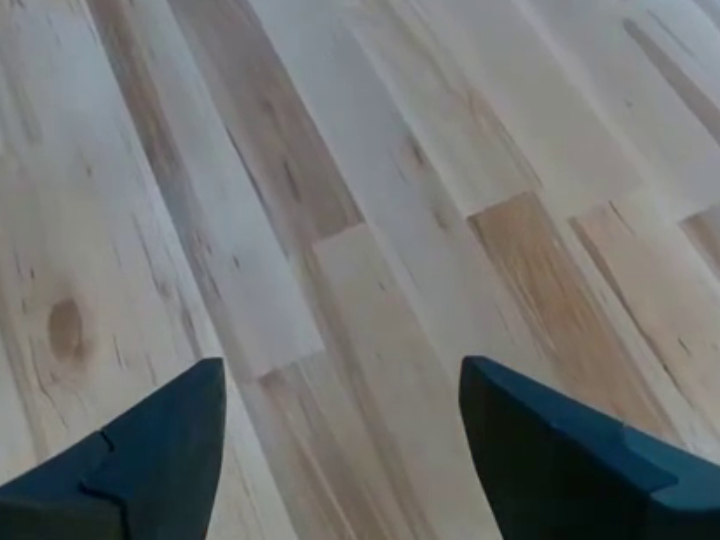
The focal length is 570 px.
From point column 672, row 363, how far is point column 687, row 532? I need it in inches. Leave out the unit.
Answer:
9.3
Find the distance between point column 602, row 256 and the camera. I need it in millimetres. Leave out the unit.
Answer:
280
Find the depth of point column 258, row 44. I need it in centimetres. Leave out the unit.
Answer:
31.3
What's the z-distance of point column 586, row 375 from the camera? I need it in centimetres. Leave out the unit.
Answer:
26.1
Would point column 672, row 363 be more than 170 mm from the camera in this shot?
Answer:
Yes
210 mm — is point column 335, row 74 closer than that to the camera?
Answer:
No
